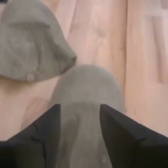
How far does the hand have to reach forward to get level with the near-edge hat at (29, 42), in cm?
about 21.6 centimetres
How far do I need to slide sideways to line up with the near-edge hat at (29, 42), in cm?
left 8.7 centimetres
